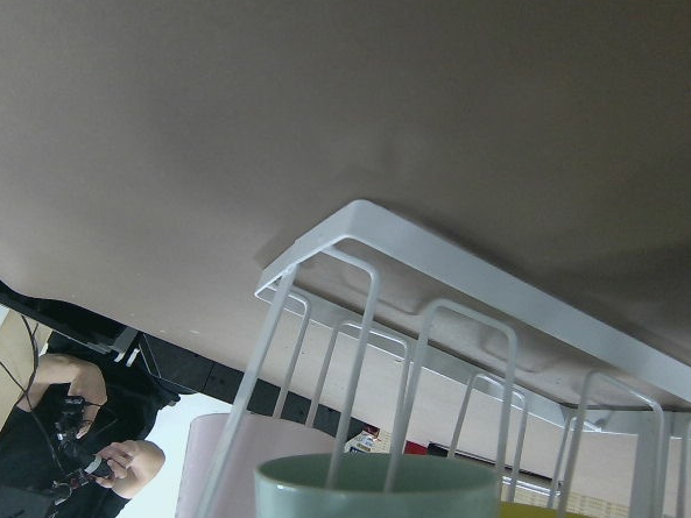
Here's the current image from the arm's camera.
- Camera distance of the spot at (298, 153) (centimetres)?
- 17.0 cm.
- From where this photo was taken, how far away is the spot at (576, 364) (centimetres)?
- 27.3 cm.
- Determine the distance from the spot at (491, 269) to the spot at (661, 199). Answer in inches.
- 2.7 in.
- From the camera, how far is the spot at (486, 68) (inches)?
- 4.5 in.
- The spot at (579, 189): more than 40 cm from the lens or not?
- No.
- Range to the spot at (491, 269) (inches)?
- 7.7 in.
